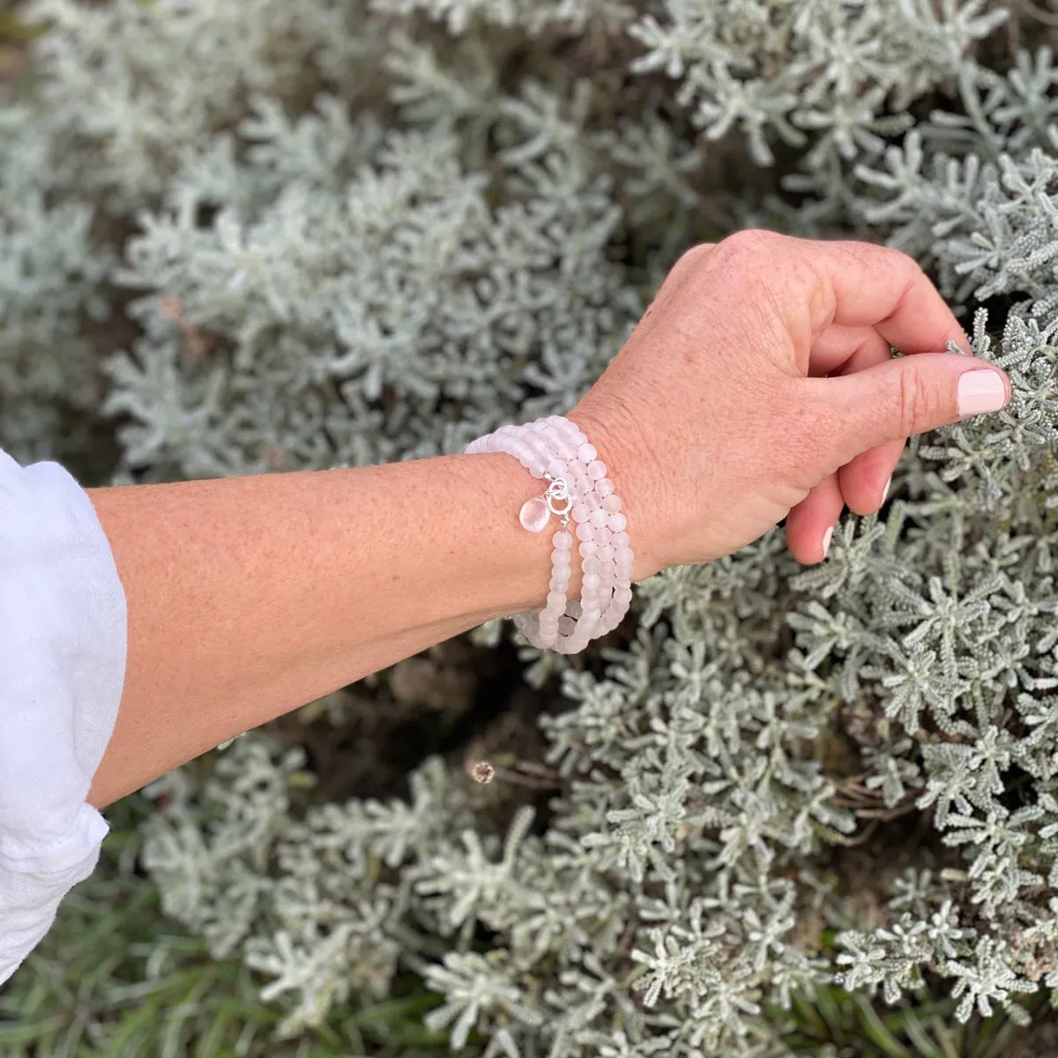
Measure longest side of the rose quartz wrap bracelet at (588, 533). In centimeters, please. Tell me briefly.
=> Physically, the rose quartz wrap bracelet at (588, 533) is about 6.5 centimeters in length.
